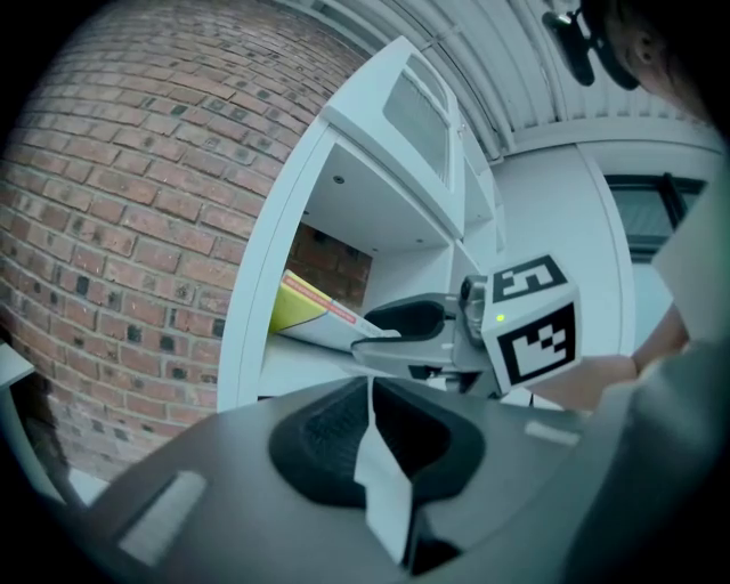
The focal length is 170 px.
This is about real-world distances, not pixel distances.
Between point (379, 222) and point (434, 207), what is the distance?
0.316ft

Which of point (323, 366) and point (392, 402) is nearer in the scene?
point (392, 402)

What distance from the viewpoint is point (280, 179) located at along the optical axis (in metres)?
0.115

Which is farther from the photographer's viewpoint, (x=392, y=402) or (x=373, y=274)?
(x=373, y=274)

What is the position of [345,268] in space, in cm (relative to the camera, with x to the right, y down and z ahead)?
(-7.2, -6.6, 50.9)

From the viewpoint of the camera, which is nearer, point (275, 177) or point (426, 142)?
point (426, 142)

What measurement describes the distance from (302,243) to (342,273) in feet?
0.469

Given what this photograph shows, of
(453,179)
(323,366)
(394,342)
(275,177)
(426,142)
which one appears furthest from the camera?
(275,177)

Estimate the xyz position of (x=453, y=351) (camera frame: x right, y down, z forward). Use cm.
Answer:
(6.4, 4.7, 12.0)

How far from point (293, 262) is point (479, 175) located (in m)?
0.945

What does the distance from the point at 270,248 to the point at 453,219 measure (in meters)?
0.285

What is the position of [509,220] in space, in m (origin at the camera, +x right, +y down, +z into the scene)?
(1.078, -0.539, 1.056)

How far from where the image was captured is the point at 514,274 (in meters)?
0.113

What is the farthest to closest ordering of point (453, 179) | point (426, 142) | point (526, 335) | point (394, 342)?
point (426, 142), point (453, 179), point (394, 342), point (526, 335)

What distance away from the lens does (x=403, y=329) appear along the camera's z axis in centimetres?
20.8

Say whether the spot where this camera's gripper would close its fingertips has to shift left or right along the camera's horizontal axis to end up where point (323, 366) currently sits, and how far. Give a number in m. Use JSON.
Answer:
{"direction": "left", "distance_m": 0.059}

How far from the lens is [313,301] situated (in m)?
0.140

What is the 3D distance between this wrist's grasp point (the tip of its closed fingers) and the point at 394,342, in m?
0.045

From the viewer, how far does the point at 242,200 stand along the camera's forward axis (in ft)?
1.061

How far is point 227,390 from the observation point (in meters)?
0.095

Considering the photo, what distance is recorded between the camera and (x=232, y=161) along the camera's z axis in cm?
29.2

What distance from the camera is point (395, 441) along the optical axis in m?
0.079

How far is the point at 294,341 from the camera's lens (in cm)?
23.4

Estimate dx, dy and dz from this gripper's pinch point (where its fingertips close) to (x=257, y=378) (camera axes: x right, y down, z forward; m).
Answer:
(-0.094, 0.014, 0.000)

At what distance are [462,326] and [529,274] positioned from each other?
6.9 centimetres

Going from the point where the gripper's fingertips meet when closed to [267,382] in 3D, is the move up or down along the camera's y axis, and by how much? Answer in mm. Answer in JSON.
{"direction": "down", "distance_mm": 21}

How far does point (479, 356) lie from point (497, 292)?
0.158 ft
